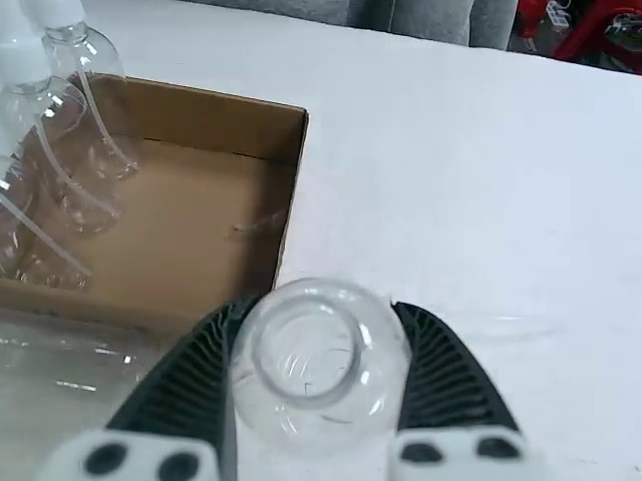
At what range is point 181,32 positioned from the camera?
1.292ft

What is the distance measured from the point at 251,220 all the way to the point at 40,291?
4.92 inches

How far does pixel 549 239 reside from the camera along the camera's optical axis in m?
0.328

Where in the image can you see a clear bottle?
(306, 362)

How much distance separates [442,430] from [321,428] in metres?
0.039

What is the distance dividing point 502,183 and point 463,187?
32mm

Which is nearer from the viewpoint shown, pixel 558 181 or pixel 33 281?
pixel 33 281

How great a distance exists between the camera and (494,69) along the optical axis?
419 millimetres

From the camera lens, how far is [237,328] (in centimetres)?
11.3

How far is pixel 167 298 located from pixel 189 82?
0.189 meters

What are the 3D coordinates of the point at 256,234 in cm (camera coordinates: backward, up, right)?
(-29.2, 0.4, -4.8)

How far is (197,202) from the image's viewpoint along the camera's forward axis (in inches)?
11.82

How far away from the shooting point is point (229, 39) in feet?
1.301

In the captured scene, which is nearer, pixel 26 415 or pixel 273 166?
pixel 26 415

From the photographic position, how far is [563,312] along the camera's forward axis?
29.9cm

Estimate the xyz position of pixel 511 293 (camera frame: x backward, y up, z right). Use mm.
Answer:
(-302, -35, 120)

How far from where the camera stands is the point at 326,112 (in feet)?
1.200

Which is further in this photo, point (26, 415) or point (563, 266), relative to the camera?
point (563, 266)
